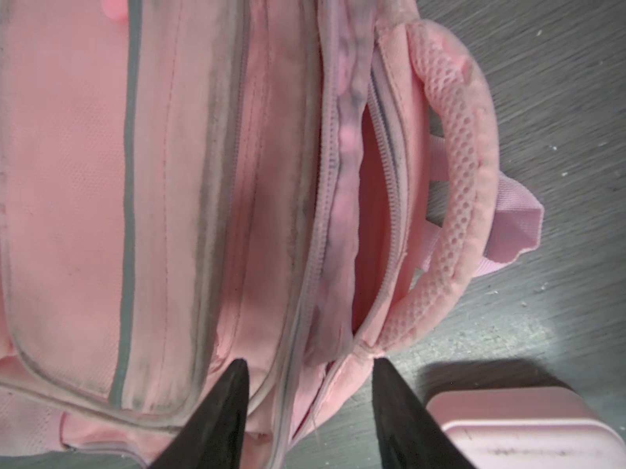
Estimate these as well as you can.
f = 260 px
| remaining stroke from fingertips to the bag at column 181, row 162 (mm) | 42 |
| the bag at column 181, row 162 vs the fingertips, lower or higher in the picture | higher |
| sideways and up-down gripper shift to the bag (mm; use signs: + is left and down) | 47, -62 |
